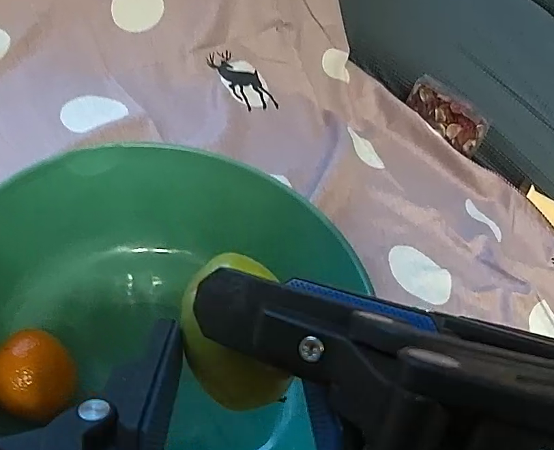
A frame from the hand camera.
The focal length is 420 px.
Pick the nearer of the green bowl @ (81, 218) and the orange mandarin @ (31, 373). the orange mandarin
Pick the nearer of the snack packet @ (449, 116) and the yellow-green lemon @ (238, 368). the yellow-green lemon
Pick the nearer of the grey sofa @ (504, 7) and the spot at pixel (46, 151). the spot at pixel (46, 151)
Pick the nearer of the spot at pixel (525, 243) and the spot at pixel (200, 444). the spot at pixel (200, 444)
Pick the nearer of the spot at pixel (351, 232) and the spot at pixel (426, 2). the spot at pixel (351, 232)
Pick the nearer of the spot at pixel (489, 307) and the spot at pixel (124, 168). the spot at pixel (124, 168)
